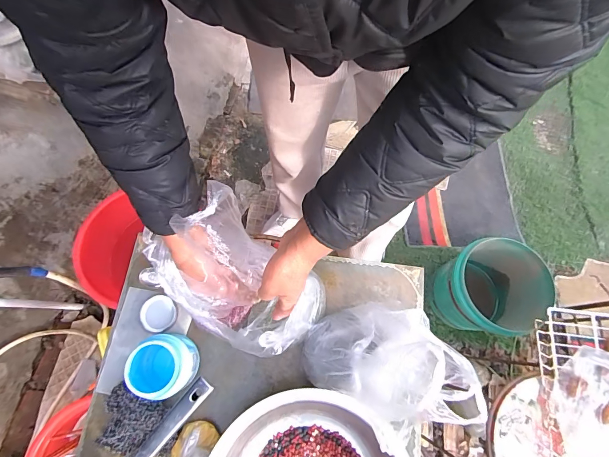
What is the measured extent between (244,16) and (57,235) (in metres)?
1.281

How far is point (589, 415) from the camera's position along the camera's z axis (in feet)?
2.169

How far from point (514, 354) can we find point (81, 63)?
4.254ft

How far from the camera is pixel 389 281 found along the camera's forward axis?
2.285 ft

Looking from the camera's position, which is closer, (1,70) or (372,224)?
(372,224)

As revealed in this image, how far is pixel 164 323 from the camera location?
2.170ft

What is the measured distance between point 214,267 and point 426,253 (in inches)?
34.81

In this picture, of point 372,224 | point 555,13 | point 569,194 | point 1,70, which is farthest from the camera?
point 569,194

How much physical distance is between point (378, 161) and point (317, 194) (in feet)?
0.274

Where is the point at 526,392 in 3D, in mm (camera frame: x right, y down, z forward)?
(465, 342, 714)

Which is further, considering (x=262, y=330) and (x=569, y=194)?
(x=569, y=194)

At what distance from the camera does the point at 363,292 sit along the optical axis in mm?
689

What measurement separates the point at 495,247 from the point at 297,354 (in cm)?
73.9

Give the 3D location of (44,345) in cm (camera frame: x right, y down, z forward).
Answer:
(-82.3, 36.9, 108.0)

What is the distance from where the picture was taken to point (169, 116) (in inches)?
15.95

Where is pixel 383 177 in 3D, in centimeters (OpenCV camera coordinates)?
(7.9, -5.2, 34.4)

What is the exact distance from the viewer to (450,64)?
0.905ft

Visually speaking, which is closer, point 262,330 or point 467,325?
point 262,330

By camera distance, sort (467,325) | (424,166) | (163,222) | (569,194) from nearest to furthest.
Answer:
(424,166), (163,222), (467,325), (569,194)

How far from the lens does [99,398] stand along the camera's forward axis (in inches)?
24.55

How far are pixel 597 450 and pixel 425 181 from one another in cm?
69.8

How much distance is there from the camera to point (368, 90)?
0.588m

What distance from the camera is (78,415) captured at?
0.939 meters
